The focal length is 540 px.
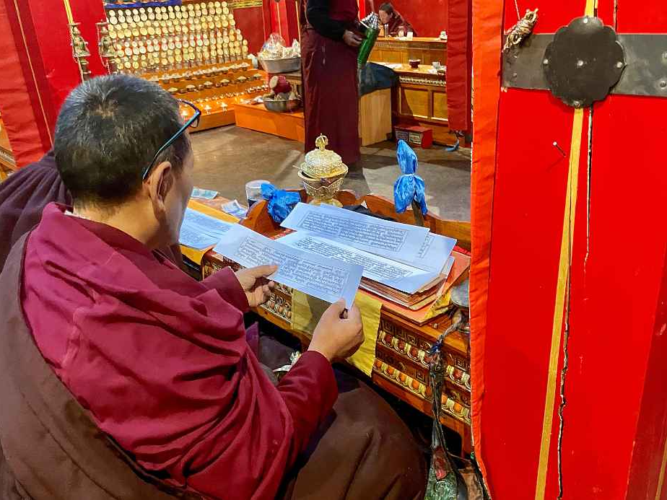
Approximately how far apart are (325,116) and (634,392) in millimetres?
3395

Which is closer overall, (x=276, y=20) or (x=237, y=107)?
(x=237, y=107)

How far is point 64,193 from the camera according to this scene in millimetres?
1368

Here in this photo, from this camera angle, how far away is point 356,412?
4.10ft

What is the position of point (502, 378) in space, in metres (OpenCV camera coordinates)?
(0.33, 0.25, 1.06)

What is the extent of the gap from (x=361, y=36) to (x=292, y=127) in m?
1.90

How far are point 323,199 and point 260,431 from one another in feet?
3.27

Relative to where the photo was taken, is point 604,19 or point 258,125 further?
point 258,125

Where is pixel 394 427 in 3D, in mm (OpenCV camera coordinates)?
(139, 404, 1241)

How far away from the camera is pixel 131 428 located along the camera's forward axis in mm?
776

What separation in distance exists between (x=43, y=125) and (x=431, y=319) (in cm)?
270

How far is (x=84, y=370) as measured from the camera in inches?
30.1

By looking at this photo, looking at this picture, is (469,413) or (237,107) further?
(237,107)

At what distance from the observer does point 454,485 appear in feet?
4.11

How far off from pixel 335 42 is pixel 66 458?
11.3 ft

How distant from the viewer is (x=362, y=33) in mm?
3718

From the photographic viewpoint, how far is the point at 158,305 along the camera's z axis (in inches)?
31.5

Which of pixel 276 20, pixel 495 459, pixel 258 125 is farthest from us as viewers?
pixel 276 20

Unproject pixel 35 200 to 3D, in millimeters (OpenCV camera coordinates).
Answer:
(-761, -127, 1382)

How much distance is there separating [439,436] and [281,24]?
23.4 ft

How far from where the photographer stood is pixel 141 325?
0.79 metres

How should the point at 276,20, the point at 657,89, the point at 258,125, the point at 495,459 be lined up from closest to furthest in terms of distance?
the point at 657,89
the point at 495,459
the point at 258,125
the point at 276,20

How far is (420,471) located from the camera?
1.24 m
